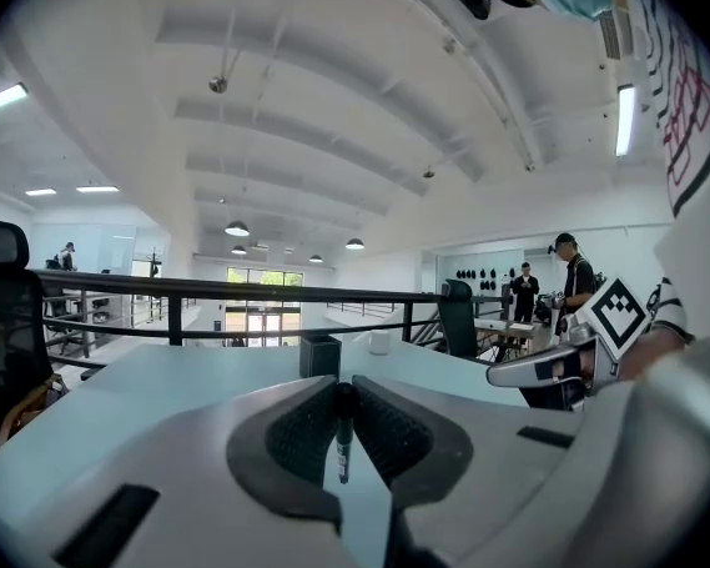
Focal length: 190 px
In this photo, of the surface at (372, 372) and the surface at (347, 197), the more distant one is the surface at (347, 197).
The depth of the surface at (438, 297) is 1.5 meters.
As the crow flies, the surface at (372, 122) to the surface at (487, 166) is 2.7 meters.
In terms of distance to the camera, between the surface at (372, 122) and the surface at (487, 166) the larger belongs to the surface at (487, 166).
